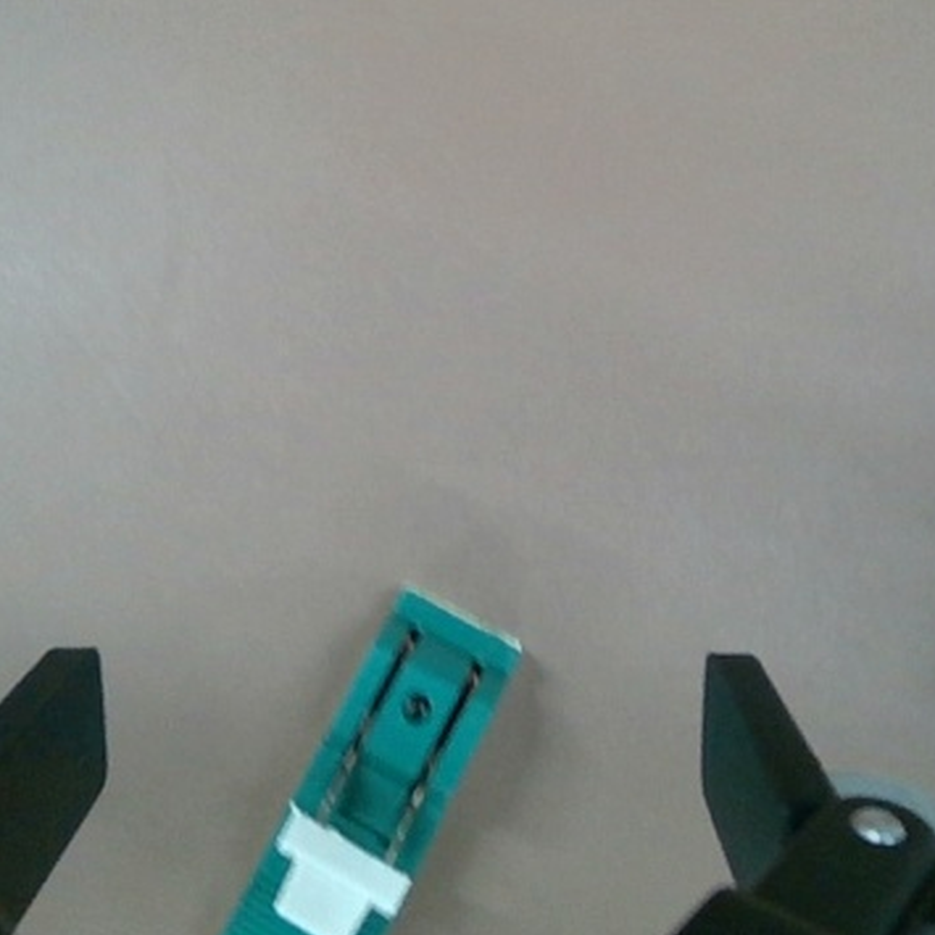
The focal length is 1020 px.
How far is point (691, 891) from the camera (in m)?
0.326
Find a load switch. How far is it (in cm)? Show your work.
Position in the image: (383, 783)
Opposite edges: (309, 762), (437, 829)
Size in pixels = √((437 − 309)² + (829 − 762)²) = 144 px
Actual size ≈ 4.3 cm
Depth = focal length × actual size / size in pixels = 1020 × 4.3 / 144 = 30.5 cm
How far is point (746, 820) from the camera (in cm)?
12.6
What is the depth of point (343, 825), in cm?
29.7
